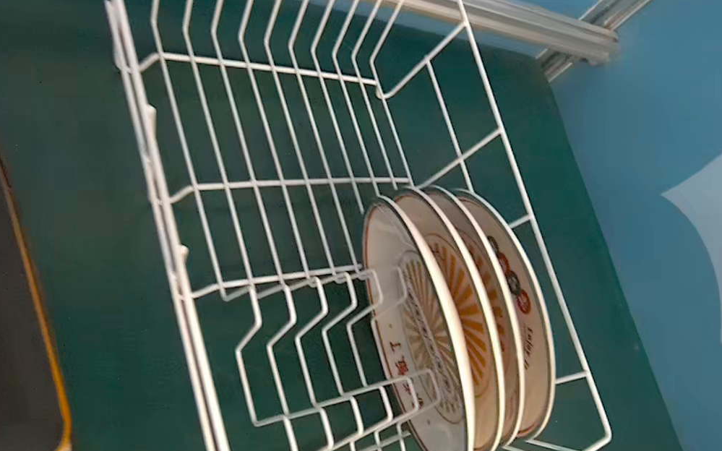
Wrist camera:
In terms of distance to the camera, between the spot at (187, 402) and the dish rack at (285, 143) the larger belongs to the dish rack at (285, 143).
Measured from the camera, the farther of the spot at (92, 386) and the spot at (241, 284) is the spot at (241, 284).
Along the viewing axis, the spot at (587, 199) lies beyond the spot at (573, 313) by 126 mm.
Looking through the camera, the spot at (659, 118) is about 723 mm away.
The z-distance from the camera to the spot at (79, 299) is 331 mm.
